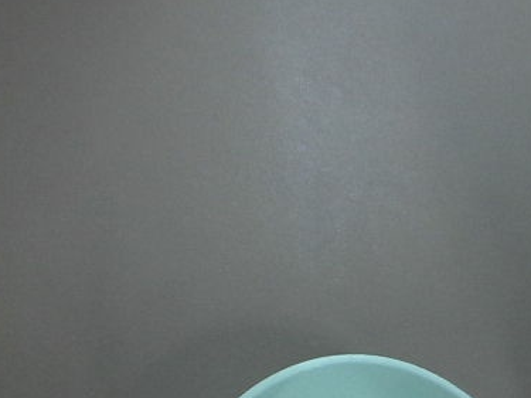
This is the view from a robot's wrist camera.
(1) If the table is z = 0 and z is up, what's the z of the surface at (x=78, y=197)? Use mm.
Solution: Its height is 0 mm.
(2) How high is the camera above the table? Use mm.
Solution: The camera is at 282 mm.
